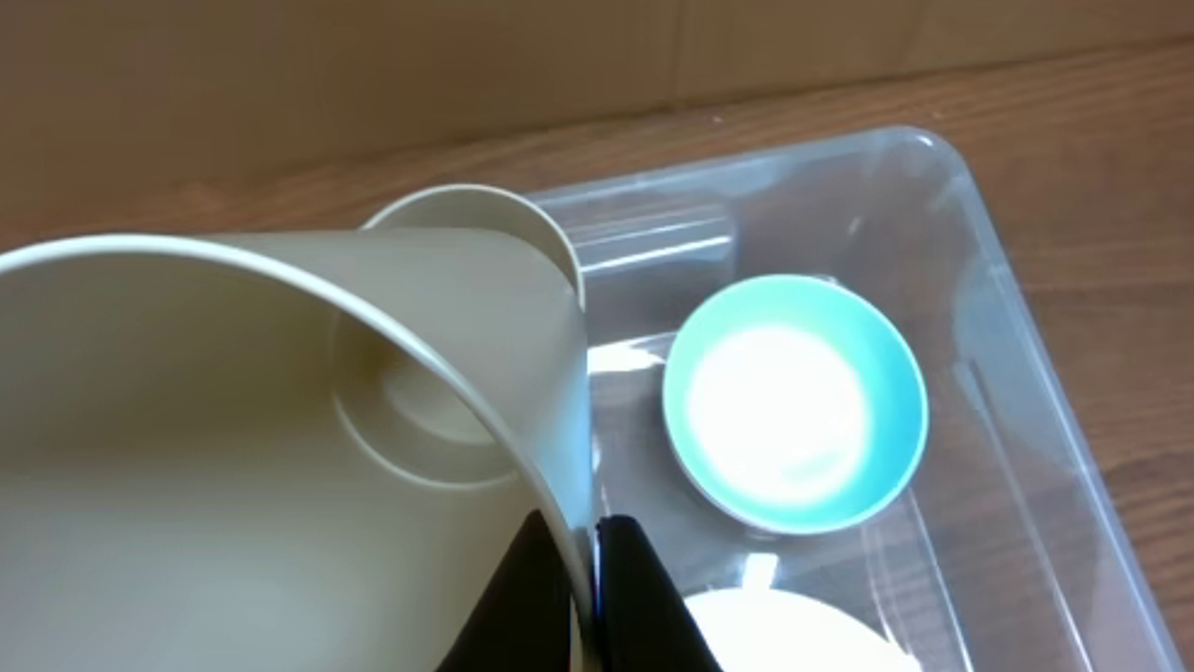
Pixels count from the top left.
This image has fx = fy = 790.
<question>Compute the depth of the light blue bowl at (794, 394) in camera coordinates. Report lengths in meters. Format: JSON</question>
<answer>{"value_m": 0.409}</answer>
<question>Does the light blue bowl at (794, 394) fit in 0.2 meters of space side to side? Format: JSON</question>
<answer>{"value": true}</answer>
